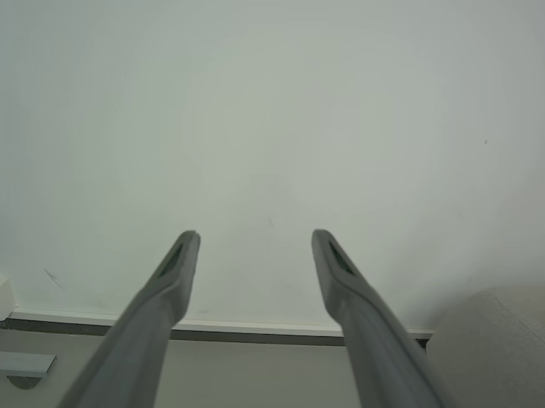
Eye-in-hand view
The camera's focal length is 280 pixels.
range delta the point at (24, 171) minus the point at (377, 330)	40.4 centimeters
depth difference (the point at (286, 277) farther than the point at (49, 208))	15.1 centimeters
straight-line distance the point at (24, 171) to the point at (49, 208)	8.1 centimeters
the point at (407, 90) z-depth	52.3 centimeters
